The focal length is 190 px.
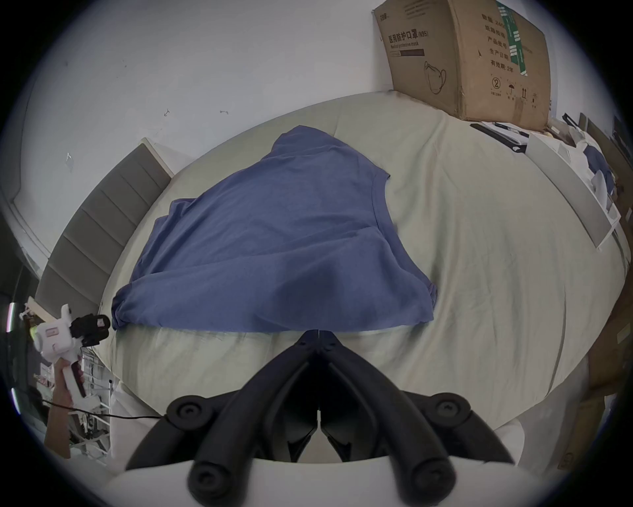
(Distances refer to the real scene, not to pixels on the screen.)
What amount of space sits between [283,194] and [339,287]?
0.205 meters

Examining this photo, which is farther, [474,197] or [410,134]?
[410,134]

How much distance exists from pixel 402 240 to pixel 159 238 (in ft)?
1.814

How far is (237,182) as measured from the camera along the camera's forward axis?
1.289 ft

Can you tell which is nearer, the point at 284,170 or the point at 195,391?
the point at 195,391

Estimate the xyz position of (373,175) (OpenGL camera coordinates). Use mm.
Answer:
(90, 124, -270)

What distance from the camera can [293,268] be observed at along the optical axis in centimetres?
19.4

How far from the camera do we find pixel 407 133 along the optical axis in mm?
334

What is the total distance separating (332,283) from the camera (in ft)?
0.578

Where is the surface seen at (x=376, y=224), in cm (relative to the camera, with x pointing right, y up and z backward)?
(7.1, 3.5, -21.6)

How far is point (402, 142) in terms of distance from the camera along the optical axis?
31.5cm

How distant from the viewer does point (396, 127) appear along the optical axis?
0.366 meters

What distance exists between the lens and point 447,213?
19.5cm

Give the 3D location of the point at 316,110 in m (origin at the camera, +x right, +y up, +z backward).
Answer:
(0.000, 0.629, -0.667)

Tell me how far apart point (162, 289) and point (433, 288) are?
39.5cm

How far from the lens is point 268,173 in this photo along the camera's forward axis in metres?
0.367

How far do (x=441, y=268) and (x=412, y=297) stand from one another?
0.049 metres

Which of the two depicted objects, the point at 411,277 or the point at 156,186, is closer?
the point at 411,277

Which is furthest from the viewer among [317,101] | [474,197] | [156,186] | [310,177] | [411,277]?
[156,186]

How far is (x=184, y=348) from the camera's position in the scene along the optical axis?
0.199 metres

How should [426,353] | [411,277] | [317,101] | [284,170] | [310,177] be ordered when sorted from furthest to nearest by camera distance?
[317,101], [284,170], [310,177], [411,277], [426,353]

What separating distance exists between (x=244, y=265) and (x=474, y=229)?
283mm

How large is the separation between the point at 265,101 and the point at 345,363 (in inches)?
44.98
